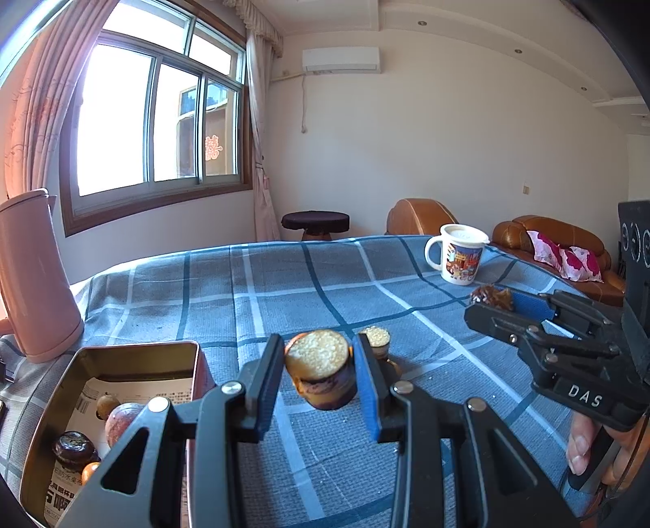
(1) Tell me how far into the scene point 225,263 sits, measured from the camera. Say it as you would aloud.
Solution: thirty-nine centimetres
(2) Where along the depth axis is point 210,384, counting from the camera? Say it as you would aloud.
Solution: nineteen centimetres
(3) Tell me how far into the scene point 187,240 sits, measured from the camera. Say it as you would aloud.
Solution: one hundred forty-eight centimetres
